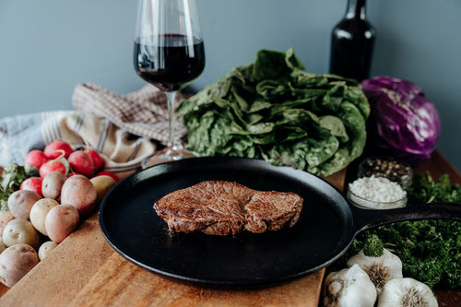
I'd like to know which is nearer the camera: the radish bunch seen at [64, 163] or the cooked steak. Tell me briefly.
Answer:
the cooked steak
Need the glass jar of peppercorns seen at [386, 170]'s length. Tell me briefly.
Answer:
close to 7.0 centimetres
how long is the glass jar of salt seen at [376, 194] actually, not in the image
Tell me briefly.
Answer:
Maybe 6.8 centimetres.
Please estimate the real-world length of the cooked steak, taking its longest visible dimension. Tell me briefly.
Answer:
Around 14.9 centimetres long.
